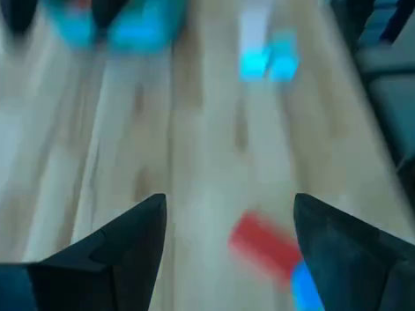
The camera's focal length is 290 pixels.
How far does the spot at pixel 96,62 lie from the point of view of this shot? The spot at pixel 96,62 sits about 39 cm away.
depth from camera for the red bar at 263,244 Around 24 cm.
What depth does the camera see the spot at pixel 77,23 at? The spot at pixel 77,23 sits about 38 cm away.
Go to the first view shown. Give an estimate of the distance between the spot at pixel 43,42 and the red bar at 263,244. Just about 42 cm.
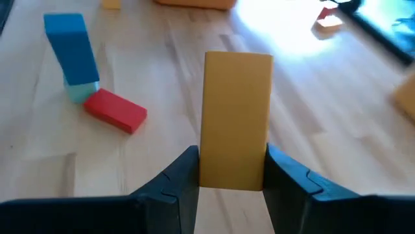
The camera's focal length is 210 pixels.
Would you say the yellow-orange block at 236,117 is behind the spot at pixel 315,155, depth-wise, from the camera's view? Nope.
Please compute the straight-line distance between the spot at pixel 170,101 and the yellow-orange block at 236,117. Estimated: 19 cm.
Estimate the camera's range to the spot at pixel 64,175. 19 cm, roughly.
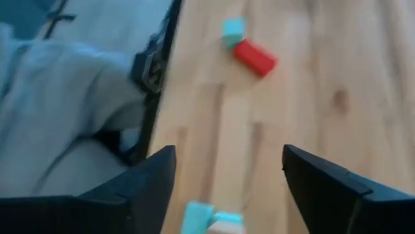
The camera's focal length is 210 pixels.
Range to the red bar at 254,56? I'd estimate 30 cm.
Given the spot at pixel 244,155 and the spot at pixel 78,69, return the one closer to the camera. I'd say the spot at pixel 244,155.
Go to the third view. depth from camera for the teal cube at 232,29 Roughly 31 cm from the viewpoint.
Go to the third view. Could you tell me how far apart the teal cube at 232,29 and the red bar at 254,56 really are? Best guess: 5 cm.
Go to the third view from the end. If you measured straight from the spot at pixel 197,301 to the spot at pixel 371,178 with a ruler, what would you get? My estimate is 20 cm.
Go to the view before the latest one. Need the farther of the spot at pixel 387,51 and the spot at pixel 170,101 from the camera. The spot at pixel 387,51 is more distant.
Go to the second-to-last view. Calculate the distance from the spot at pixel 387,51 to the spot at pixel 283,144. About 44 cm.
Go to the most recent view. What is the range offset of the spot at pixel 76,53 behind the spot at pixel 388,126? 27 cm farther.
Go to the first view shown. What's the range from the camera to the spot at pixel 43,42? It's 42 cm away.
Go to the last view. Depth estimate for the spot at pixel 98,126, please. About 51 cm from the camera.
